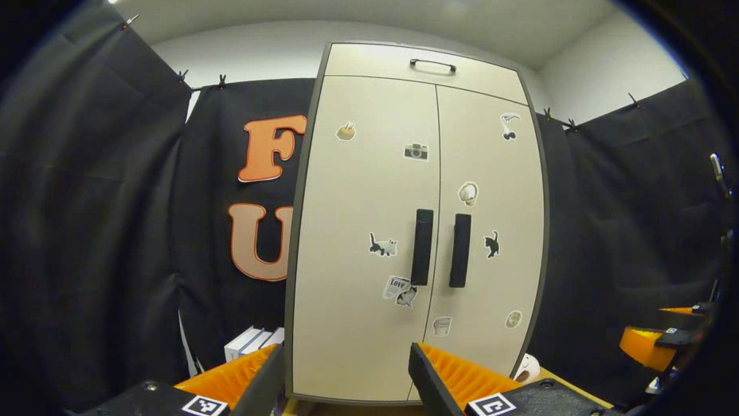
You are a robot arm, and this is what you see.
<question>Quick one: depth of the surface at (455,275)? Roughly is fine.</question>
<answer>roughly 42 cm</answer>
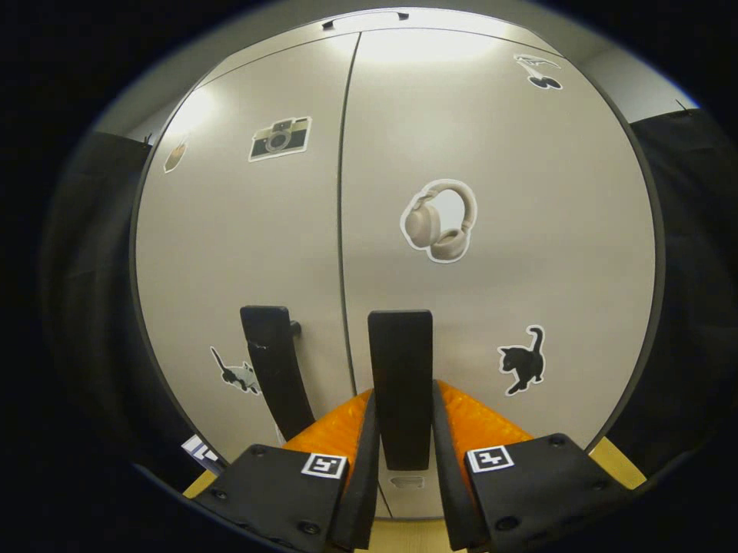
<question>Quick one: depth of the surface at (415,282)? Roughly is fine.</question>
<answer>roughly 16 cm</answer>
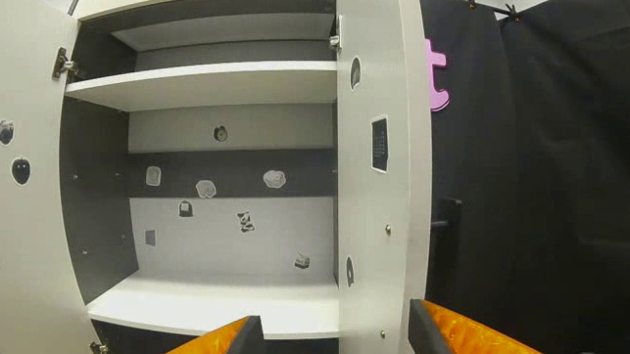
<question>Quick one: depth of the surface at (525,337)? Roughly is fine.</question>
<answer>roughly 82 cm</answer>
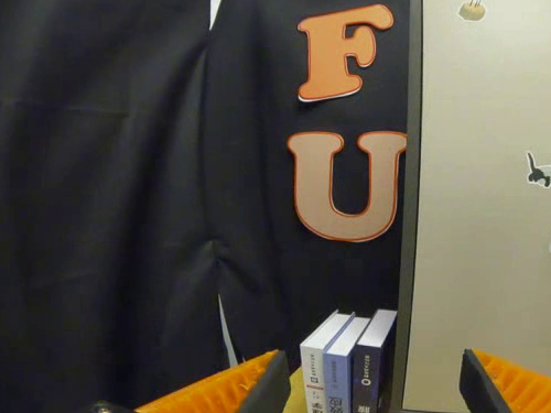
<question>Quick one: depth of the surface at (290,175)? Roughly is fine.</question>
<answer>roughly 99 cm</answer>
